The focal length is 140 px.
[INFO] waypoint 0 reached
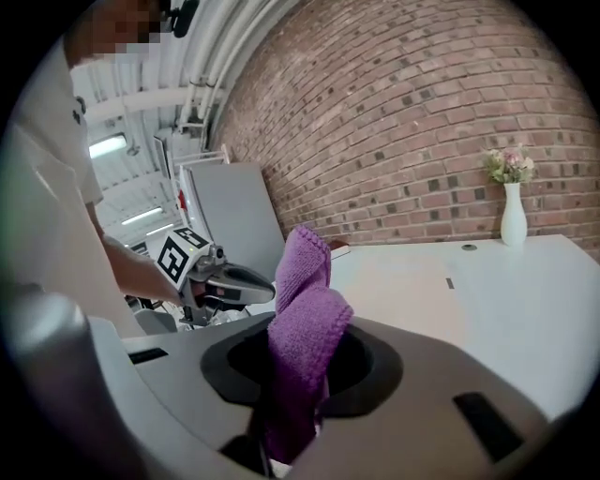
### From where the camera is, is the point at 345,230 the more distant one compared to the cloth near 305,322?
yep

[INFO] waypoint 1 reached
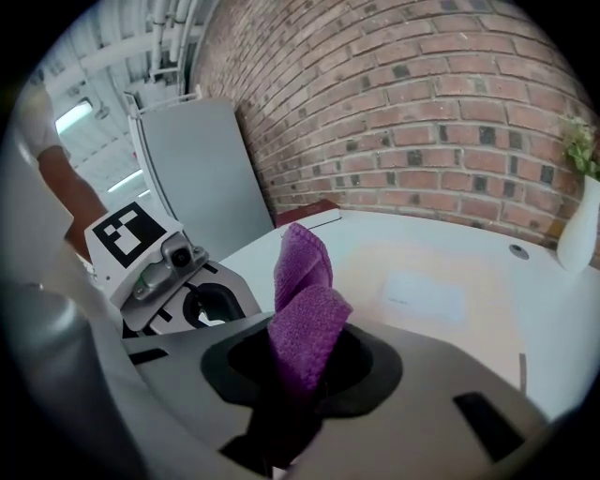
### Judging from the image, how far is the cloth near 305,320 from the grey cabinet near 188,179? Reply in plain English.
I'd say 85.8 cm.

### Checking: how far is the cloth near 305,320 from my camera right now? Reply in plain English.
6.7 cm, roughly.

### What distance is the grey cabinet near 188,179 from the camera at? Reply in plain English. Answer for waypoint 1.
Looks like 58.6 cm.

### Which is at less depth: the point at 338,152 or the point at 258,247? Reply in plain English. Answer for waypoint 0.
Pretty sure it's the point at 338,152.

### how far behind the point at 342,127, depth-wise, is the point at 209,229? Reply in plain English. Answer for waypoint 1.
Approximately 32.8 cm.

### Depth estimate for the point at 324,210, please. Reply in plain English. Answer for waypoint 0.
It's about 85.3 cm away.

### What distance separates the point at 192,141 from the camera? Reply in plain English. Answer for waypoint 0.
The depth is 160.7 cm.

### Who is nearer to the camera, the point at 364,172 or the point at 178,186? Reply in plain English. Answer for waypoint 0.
Pretty sure it's the point at 364,172.

